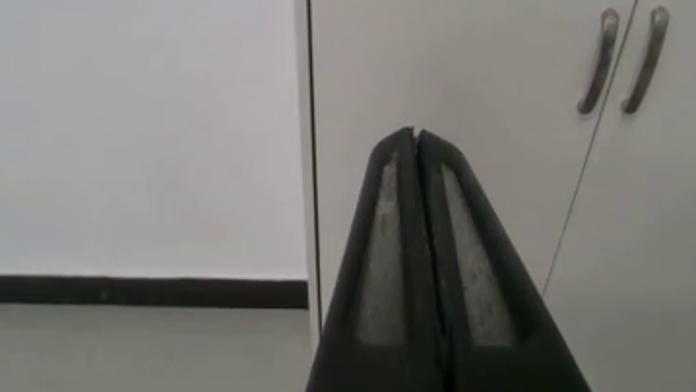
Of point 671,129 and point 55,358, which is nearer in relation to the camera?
point 671,129

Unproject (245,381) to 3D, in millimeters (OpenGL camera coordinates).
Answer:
(-152, -275, -961)

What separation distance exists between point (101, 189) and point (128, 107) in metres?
0.15

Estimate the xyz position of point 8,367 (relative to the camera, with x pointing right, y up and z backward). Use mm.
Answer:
(-510, -258, -978)

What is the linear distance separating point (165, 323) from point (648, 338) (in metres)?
0.70

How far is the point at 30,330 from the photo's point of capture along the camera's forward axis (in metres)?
1.02

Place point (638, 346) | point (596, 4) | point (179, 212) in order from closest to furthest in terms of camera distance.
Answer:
point (596, 4) < point (638, 346) < point (179, 212)

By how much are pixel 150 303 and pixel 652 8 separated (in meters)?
0.86

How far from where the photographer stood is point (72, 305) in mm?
1050

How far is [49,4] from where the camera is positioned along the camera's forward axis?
722 millimetres

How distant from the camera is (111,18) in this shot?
28.80 inches

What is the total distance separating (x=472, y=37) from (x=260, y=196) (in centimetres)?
51.3

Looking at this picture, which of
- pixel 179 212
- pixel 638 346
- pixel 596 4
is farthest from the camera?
pixel 179 212

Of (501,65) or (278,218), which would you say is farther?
(278,218)

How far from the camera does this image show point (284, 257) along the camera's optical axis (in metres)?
0.98

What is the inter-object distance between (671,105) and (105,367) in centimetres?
85.3

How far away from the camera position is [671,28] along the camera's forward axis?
1.473ft

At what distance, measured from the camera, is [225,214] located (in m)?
0.92

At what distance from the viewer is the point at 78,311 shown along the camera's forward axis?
1.04 meters

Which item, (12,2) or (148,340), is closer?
(12,2)

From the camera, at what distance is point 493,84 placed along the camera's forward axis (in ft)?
1.56

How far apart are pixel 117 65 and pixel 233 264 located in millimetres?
361

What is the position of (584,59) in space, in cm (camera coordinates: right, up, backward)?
(17.4, 10.1, -46.3)
